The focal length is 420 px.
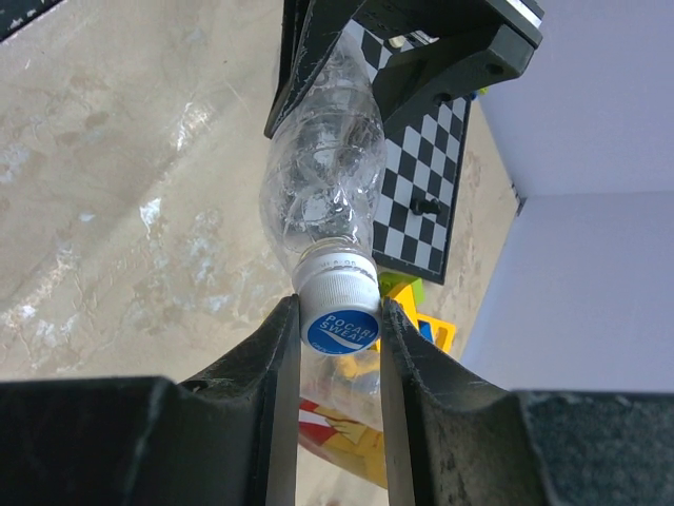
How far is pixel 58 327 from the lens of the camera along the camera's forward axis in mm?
297

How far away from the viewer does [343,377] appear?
0.36 meters

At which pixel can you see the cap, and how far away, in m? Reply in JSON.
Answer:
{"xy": [340, 311], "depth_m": 0.138}

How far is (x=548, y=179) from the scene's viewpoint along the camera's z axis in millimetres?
885

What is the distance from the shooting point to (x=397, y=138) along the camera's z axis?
54.0 cm

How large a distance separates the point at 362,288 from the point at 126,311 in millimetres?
264

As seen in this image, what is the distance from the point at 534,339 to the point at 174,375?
60.7cm

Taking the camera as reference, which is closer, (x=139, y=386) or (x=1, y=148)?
(x=139, y=386)

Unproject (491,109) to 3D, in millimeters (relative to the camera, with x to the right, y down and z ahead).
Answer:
(287, -295, 811)

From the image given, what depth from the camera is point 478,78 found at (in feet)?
0.59

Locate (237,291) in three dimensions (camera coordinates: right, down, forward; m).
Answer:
(-0.105, 0.031, 0.404)

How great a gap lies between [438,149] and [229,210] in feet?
1.15

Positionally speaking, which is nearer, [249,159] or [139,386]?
[139,386]

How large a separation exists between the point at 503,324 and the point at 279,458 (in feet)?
2.51

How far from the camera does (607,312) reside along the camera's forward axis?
69.2cm

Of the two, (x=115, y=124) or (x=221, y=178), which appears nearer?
(x=115, y=124)

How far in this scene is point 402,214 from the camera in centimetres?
55.6

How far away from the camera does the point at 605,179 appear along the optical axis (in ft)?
2.68
